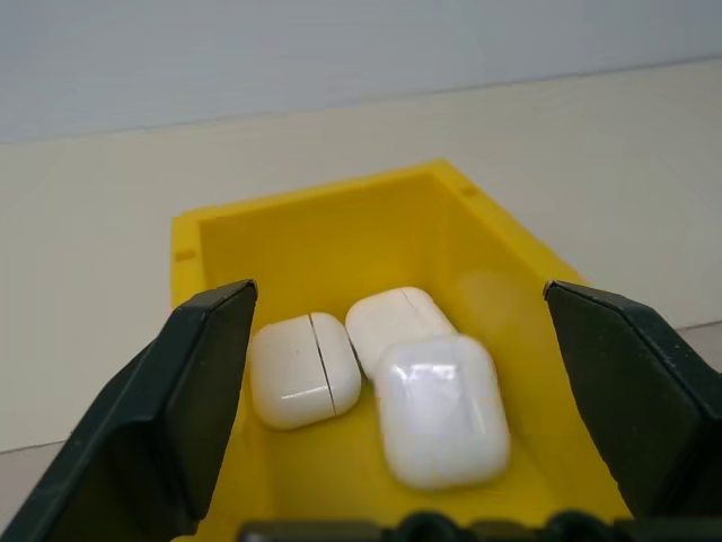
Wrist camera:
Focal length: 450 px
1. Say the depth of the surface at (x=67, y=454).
It's roughly 56 millimetres from the lens.
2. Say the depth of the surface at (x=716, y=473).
It's roughly 60 millimetres from the lens.
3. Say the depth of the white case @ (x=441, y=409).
It's roughly 154 millimetres from the lens.
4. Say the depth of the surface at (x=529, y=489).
It's roughly 152 millimetres from the lens.
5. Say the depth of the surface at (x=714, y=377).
It's roughly 63 millimetres from the lens.
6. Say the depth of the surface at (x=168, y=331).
It's roughly 71 millimetres from the lens.
